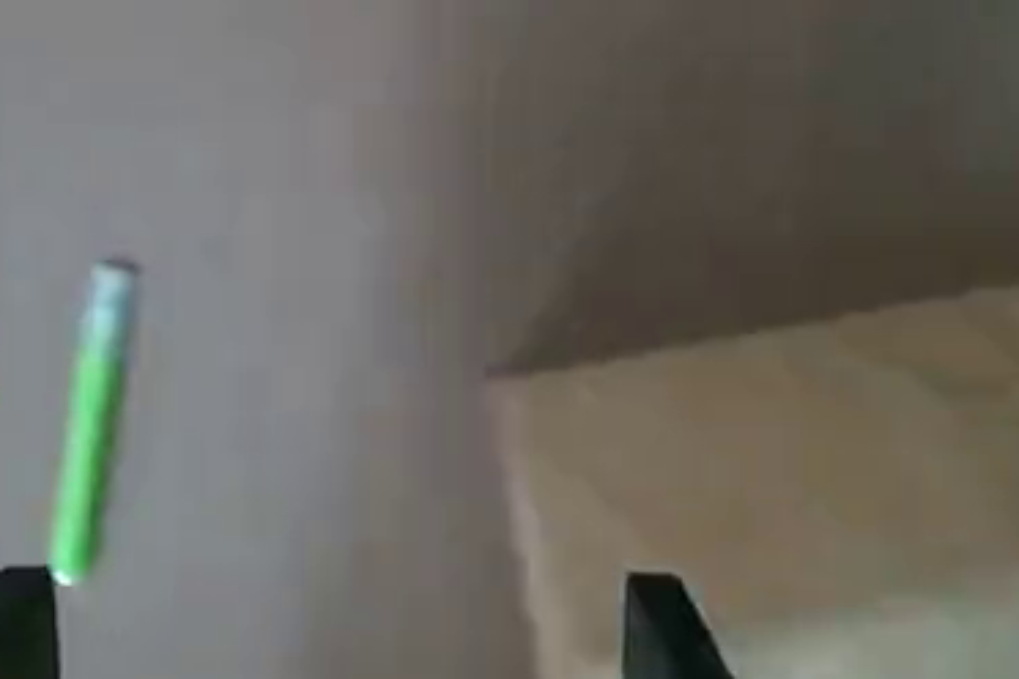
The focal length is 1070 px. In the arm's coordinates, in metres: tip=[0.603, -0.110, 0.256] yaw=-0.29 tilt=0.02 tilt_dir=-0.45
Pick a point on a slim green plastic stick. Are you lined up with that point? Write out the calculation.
Slim green plastic stick: at (97, 387)
Spot straight below the gripper: (376, 297)
Offset right in the picture ~ -0.109 m
Offset up in the picture ~ -0.034 m
Picture right, in the arm's axes = (cos(yaw), sin(yaw)) = (cos(-0.29), sin(-0.29)) = (0.958, -0.286)
Picture up, in the arm's axes = (-sin(yaw), cos(yaw)) = (0.286, 0.958)
Move = offset right * picture right + offset up * picture up = -0.109 * (0.958, -0.286) + (-0.034) * (0.286, 0.958) = (-0.114, -0.001) m
Target = tip + move = (0.603, -0.110) + (-0.114, -0.001) = (0.489, -0.111) m
Length of the move = sqrt((-0.114)**2 + (-0.001)**2) = 0.114 m
Lined up (within 0.02 m)? 0.114 >= 0.02, so no
